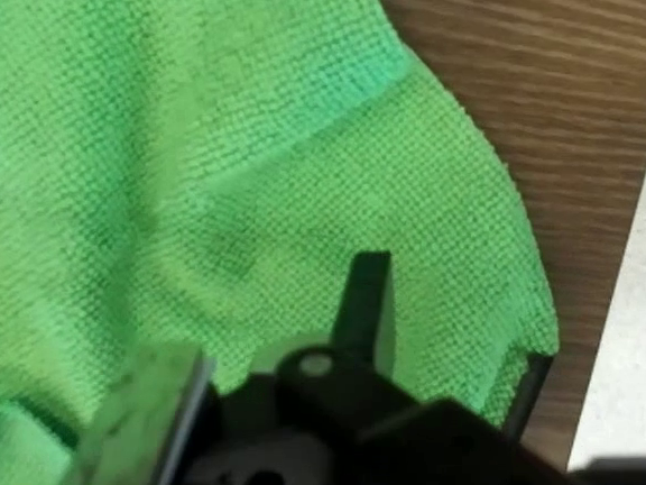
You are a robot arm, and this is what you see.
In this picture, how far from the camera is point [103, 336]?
21.8 centimetres
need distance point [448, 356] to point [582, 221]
5.1 centimetres
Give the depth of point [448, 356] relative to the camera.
21.4 centimetres
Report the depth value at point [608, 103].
20.2 centimetres
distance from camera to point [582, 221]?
21.3 centimetres
